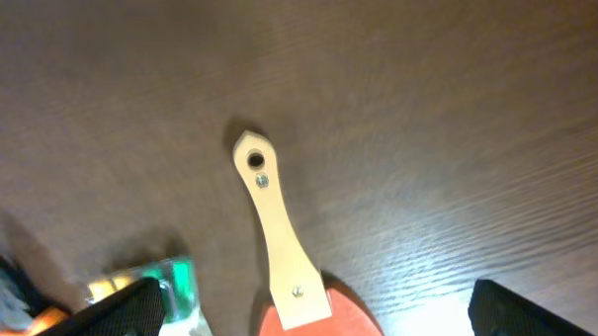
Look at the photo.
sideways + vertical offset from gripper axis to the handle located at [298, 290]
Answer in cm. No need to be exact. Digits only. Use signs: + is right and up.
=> -1, -10
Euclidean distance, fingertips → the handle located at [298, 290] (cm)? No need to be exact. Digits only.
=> 14
